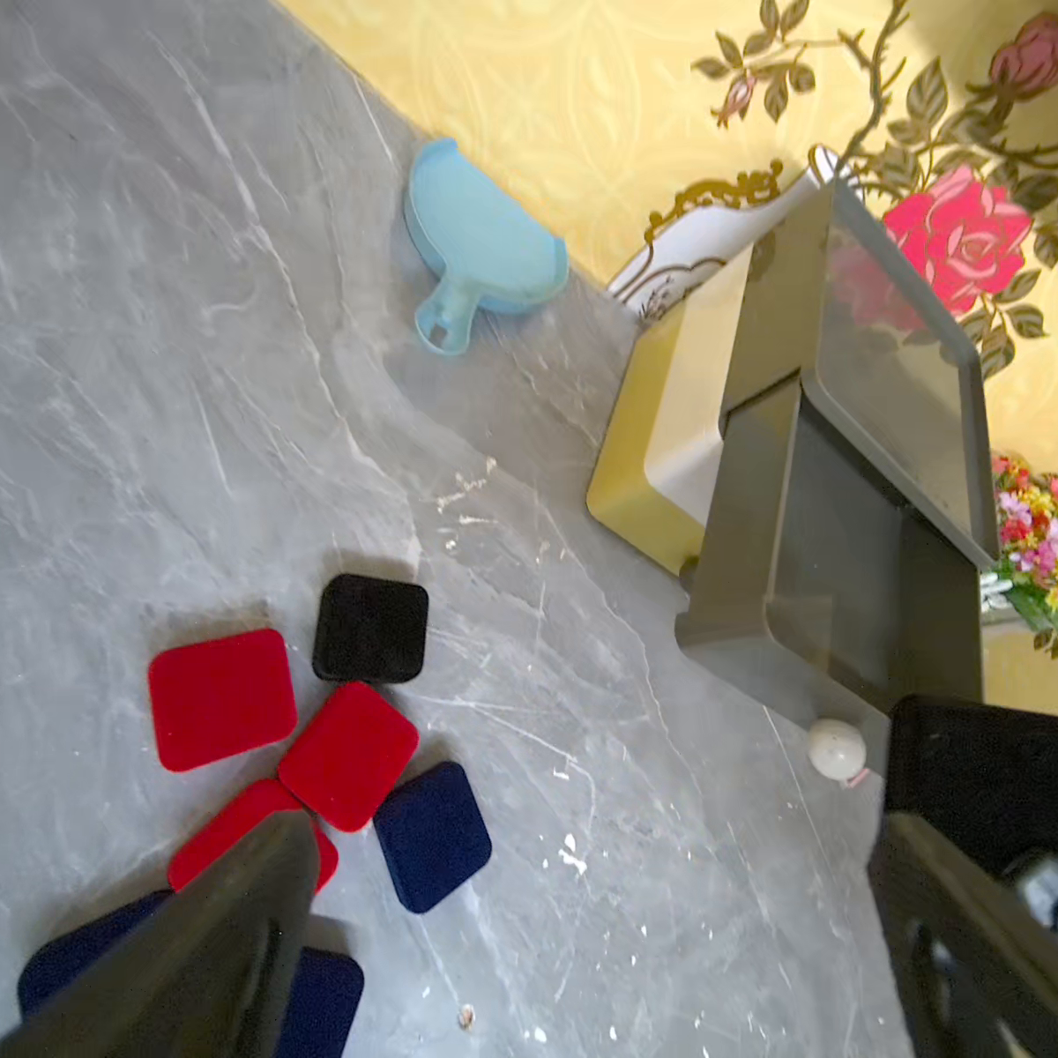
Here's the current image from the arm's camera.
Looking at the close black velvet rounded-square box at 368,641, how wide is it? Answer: It's about 0.060 meters across.
